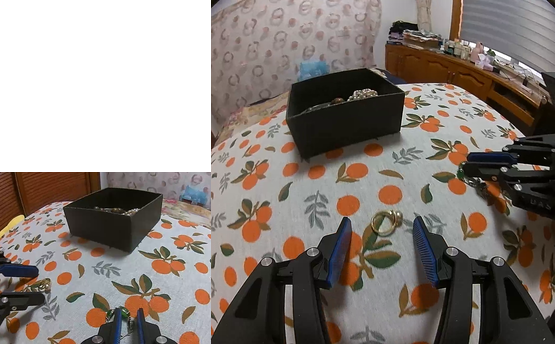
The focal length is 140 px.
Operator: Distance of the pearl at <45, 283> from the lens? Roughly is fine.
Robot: Depth: 7 inches.
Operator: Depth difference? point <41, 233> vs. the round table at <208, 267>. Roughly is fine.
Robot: Looks like 5 inches.
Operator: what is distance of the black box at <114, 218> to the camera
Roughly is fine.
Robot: About 7 inches.
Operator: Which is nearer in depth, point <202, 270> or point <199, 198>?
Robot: That's point <202, 270>.
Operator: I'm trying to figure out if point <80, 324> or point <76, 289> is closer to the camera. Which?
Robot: Looks like point <80, 324>.
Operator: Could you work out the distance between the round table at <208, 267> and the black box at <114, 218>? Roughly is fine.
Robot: About 6 inches, straight-line.
